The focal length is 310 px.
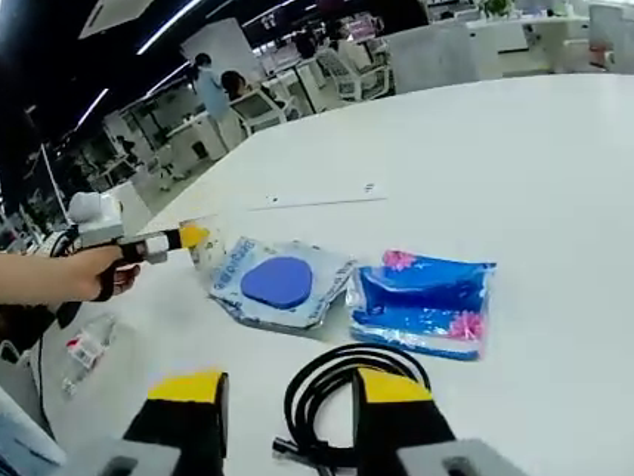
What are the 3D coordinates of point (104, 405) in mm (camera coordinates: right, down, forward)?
(-283, 235, 305)

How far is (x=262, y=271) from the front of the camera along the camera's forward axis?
40.9cm

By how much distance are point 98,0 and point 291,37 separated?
2.244m

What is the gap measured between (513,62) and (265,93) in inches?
137.57

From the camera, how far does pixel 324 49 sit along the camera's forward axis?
2.459 metres

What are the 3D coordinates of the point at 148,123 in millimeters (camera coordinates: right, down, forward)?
(-2895, -2018, 4580)

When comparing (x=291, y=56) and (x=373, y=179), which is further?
(x=291, y=56)

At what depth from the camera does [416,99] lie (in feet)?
2.640

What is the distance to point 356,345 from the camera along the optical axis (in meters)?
0.256

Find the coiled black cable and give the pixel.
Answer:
(343,391)

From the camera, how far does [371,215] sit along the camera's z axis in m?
0.442

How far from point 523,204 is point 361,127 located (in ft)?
1.726

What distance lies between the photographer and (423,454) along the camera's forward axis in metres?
0.058

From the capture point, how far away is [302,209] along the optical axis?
53.6 centimetres

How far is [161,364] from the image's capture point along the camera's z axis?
344mm

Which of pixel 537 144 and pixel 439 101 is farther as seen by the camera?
pixel 439 101

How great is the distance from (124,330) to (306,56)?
369.0 centimetres

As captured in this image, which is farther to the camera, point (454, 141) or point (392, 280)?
point (454, 141)
